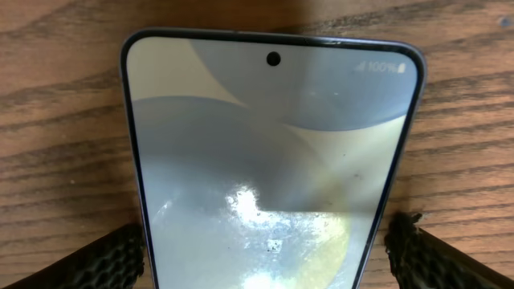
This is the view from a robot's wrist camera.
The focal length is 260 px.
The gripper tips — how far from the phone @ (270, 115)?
It's 47 mm.
